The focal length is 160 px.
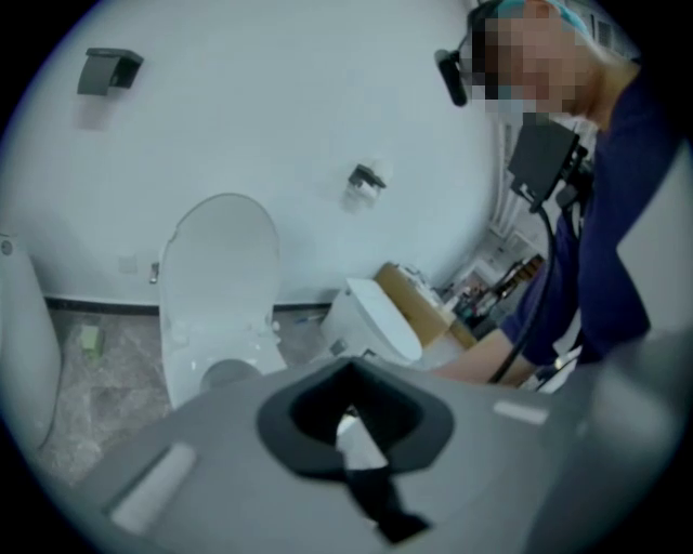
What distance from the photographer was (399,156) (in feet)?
2.556

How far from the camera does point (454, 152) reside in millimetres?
952

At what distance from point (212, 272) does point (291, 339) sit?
80.1 cm

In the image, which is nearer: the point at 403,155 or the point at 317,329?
the point at 403,155

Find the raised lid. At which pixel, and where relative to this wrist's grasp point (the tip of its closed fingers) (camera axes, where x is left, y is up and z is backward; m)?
(216,271), offset (0.374, 0.073, -0.271)

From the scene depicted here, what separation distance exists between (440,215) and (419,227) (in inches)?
13.29

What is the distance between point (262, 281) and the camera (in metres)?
0.494

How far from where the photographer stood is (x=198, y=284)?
1.177ft

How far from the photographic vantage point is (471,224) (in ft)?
7.567

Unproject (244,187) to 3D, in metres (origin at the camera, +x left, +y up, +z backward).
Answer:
(0.398, 0.347, -0.518)

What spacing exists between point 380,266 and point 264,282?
47.44 inches

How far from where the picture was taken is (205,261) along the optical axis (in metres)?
0.347

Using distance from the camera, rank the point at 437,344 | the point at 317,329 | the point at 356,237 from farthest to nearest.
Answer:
the point at 437,344 → the point at 317,329 → the point at 356,237

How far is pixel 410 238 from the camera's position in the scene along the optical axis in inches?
59.14

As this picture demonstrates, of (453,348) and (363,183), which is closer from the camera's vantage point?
(363,183)

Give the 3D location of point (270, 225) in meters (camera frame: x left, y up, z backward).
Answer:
(0.218, 0.147, -0.421)

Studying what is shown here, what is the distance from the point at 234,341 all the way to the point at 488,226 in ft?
15.935

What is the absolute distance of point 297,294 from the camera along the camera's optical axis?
114.9 cm
